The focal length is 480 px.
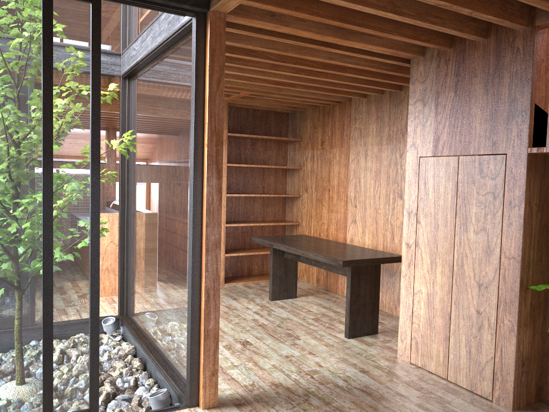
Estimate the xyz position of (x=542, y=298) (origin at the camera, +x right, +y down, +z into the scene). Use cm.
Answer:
(163, 56, 297)

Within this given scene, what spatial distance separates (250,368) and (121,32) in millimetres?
3200

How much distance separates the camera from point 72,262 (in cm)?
246

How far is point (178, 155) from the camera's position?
318cm

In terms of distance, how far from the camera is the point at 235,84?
15.8ft

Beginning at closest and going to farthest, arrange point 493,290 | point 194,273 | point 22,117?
point 22,117
point 194,273
point 493,290

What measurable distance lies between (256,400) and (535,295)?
1835mm

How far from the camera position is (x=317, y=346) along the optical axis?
3923 mm

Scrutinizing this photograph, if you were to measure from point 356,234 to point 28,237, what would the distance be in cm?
379

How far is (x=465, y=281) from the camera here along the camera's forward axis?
318 cm

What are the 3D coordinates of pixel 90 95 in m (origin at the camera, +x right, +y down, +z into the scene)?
(-0.99, -0.58, 2.45)

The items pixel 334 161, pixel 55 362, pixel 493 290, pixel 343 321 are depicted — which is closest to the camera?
pixel 55 362

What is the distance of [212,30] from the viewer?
8.75 ft

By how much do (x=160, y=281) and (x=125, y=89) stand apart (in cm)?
195

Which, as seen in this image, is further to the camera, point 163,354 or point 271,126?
point 271,126

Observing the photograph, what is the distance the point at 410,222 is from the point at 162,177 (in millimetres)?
1897

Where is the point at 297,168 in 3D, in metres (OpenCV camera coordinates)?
(0.20, -0.55, 6.43)

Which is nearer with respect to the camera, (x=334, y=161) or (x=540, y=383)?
(x=540, y=383)

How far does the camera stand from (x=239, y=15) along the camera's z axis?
2743 millimetres

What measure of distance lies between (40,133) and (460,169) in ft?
8.34

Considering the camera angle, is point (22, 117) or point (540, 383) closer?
point (22, 117)

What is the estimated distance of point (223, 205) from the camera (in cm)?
592

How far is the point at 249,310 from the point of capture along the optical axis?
4.94 meters
